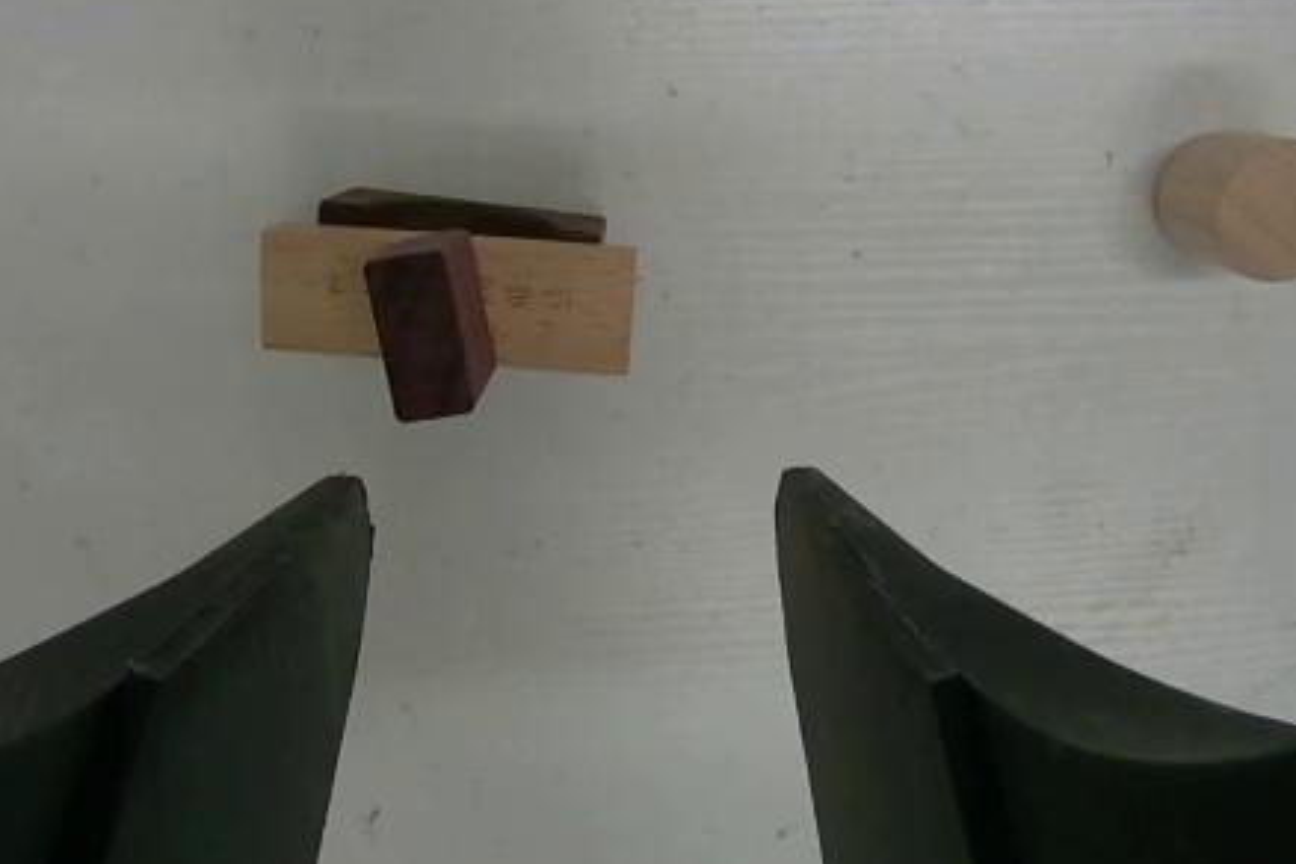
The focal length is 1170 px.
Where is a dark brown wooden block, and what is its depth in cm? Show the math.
Location: (359, 205)
Edges: (321, 205), (604, 224)
Size in the image = sqrt((604 - 321)**2 + (224 - 205)**2) = 284 px
True size ~ 6.1 cm
Distance from the camera = focal length * true size / size in the image = 1170 * 6.1 / 284 = 25.1 cm
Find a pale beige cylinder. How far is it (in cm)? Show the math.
Location: (1261, 205)
Edges: (1243, 274), (1266, 136)
Size in the image = sqrt((1266 - 1243)**2 + (274 - 136)**2) = 140 px
True size ~ 2.8 cm
Distance from the camera = focal length * true size / size in the image = 1170 * 2.8 / 140 = 23.4 cm
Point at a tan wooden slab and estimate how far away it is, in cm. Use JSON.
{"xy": [557, 300], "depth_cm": 23.3}
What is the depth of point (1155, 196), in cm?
26.5
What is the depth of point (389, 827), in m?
0.312
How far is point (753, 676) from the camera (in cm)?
29.8
